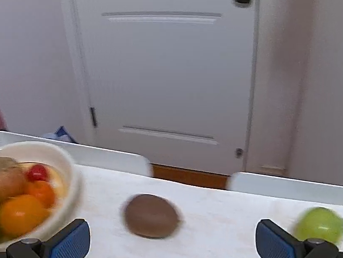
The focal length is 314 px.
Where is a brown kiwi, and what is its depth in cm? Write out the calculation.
Position in the image: (152, 216)
Edges: (122, 212), (182, 221)
Apparent span = √((182 - 122)² + (221 - 212)²) = 61 px
Real span ≈ 6.3 cm
Distance from the camera = focal length · real span / apparent span = 314 · 6.3 / 61 = 32.4 cm
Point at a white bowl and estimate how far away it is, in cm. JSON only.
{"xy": [68, 161], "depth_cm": 38.7}
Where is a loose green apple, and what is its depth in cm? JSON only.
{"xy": [318, 225], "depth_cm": 27.0}
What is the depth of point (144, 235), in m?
0.321
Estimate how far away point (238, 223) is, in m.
0.336
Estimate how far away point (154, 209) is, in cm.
32.3
